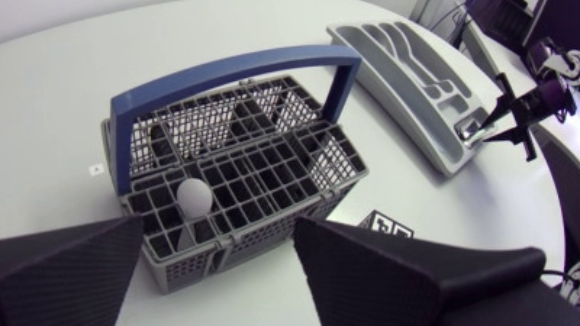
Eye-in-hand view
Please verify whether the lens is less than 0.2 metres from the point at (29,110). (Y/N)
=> N
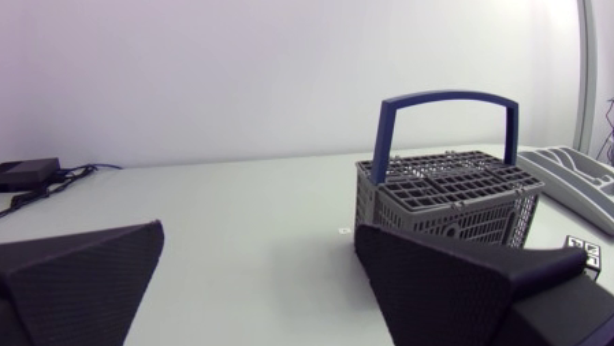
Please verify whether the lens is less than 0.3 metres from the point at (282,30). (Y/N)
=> N
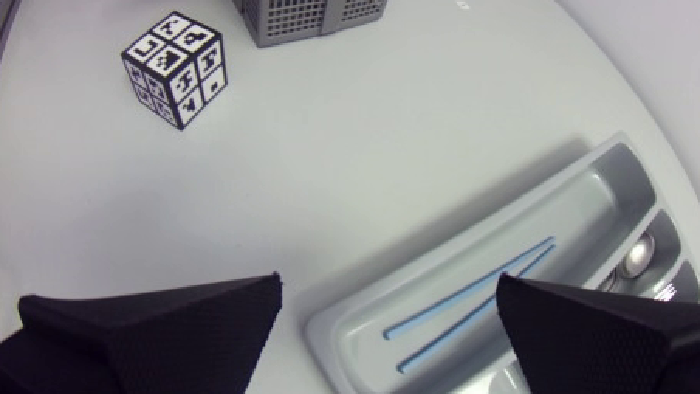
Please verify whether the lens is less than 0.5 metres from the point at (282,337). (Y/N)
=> Y
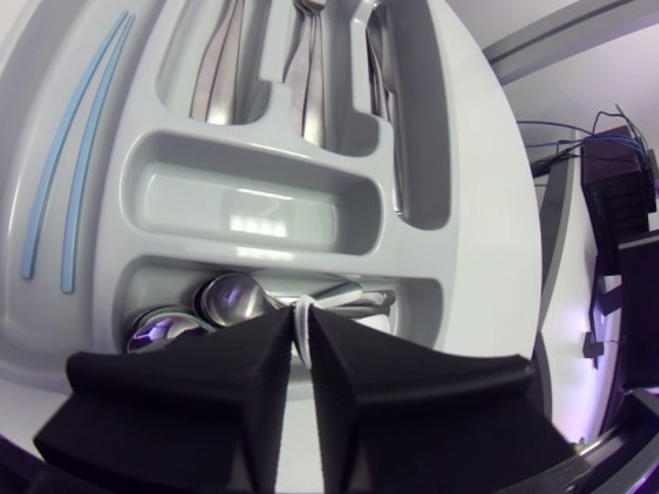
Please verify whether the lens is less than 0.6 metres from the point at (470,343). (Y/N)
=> Y
